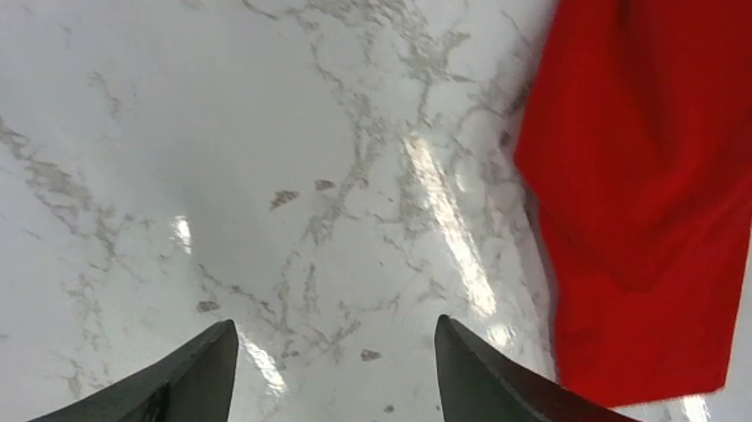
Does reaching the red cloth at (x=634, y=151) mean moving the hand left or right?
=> right
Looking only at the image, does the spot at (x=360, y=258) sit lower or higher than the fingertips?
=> higher
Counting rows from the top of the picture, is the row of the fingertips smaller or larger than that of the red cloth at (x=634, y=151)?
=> larger
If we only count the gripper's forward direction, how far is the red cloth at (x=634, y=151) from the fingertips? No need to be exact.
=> around 4 inches
